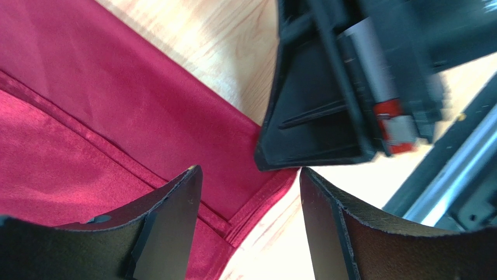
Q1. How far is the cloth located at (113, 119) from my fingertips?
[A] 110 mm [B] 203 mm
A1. [A] 110 mm

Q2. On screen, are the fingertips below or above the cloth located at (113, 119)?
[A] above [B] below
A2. [B] below

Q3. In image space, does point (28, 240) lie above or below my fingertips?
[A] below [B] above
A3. [A] below

